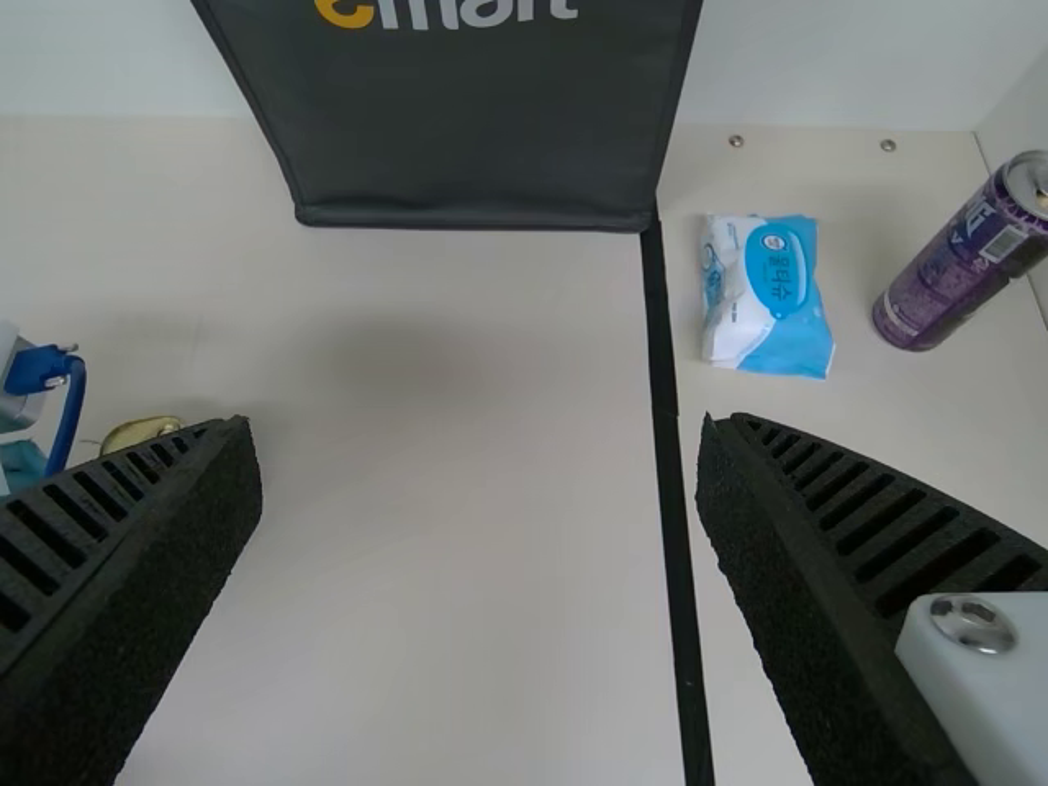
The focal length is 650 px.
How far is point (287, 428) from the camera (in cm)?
46.5
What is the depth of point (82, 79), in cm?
56.0
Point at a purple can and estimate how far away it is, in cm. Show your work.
Position in the image: (968, 261)
Endpoints: (945, 226), (1007, 284)
Size in the image = sqrt((1007 - 945)^2 + (284 - 226)^2) = 85 px
Physical size ≈ 5.3 cm
Distance = focal length * physical size / size in the image = 650 * 5.3 / 85 = 40.5 cm
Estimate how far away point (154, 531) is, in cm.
8.1
